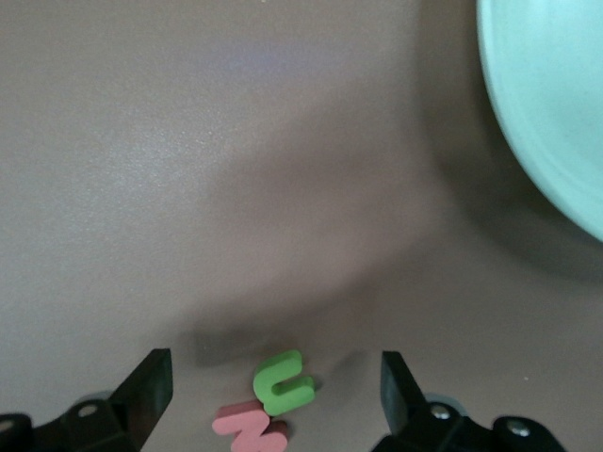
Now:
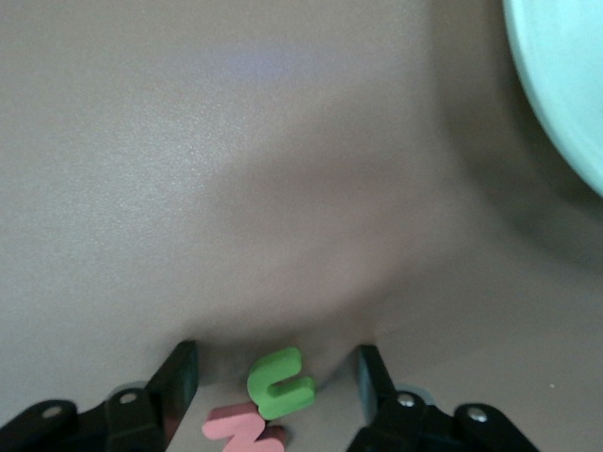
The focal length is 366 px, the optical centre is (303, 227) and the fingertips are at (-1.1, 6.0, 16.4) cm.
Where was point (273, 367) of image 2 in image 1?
[276, 368]
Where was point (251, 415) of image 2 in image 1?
[256, 412]
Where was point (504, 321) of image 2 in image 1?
[481, 319]
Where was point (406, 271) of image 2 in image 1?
[388, 266]
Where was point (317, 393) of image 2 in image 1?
[316, 390]
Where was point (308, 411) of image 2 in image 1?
[308, 407]
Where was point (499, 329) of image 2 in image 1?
[478, 327]
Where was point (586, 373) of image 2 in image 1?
[556, 366]
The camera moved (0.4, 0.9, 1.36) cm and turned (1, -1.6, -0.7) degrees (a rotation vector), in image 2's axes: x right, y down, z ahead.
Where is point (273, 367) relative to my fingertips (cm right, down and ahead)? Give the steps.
Match in image 1: (276, 368)
Lens distortion: small
Corrected for the turn = (276, 368) rotated by (-1, 1.6, 0.7) degrees = (284, 375)
Parallax in x = 284 - 273 = 11 px
Pixels from centre = 284 - 303 = -19 px
Depth = (focal length * move right - pixels from centre * move ahead) / parallax = (366 * 0.4 - (-19) * 1.36) / 11 = (146.4 - (-25.84)) / 11 = 172.24 / 11 = 15.7 cm
Right of the camera = (x - centre x) * depth / focal length = (273 - 303) * 15.7 / 366 = -1.3 cm
Down from the camera = (y - centre y) * depth / focal length = (367 - 227) * 15.7 / 366 = 6.0 cm
Offset = (right, down, depth) - fingertips = (-1.3, 6.0, 15.7) - (-1.1, 6.0, 16.4) = (-0.2, 0.0, -0.7) cm
Would closing now pinch that exact spot? yes
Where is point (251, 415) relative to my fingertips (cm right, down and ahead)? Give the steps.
Match in image 1: (256, 412)
Lens distortion: small
Corrected for the turn = (256, 412) rotated by (-1, 1.6, 0.7) degrees = (264, 419)
Parallax in x = 264 - 251 = 13 px
Pixels from centre = 264 - 303 = -39 px
Depth = (focal length * move right - pixels from centre * move ahead) / parallax = (366 * 0.4 - (-39) * 1.36) / 13 = (146.4 - (-53.04)) / 13 = 199.44 / 13 = 15.3 cm
Right of the camera = (x - centre x) * depth / focal length = (251 - 303) * 15.3 / 366 = -2.2 cm
Down from the camera = (y - centre y) * depth / focal length = (415 - 227) * 15.3 / 366 = 7.9 cm
Offset = (right, down, depth) - fingertips = (-2.2, 7.9, 15.3) - (-1.1, 6.0, 16.4) = (-1.1, 1.9, -1.1) cm
Would closing now pinch that exact spot? no
